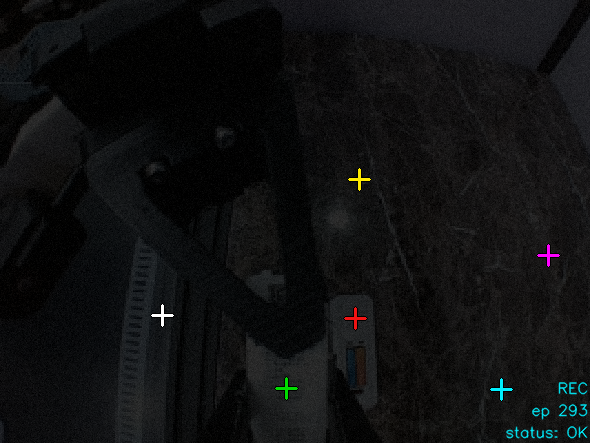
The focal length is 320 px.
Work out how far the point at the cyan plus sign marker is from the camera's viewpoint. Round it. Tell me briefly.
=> It's about 0.30 m away.
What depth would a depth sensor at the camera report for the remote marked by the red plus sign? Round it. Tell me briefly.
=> 0.33 m.
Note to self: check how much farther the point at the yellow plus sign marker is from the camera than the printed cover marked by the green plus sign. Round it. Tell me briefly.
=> Something like 0.34 m.
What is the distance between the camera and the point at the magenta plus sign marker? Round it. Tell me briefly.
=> Roughly 0.37 m from the viewpoint.
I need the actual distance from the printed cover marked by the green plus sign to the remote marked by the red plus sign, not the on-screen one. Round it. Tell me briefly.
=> My estimate is 0.26 m.
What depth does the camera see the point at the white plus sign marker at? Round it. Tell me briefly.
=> About 0.35 m from the camera.
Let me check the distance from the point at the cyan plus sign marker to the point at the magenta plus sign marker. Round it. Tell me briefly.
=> ~0.22 m
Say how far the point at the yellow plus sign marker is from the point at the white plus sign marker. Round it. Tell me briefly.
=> Estimated: 0.31 m.
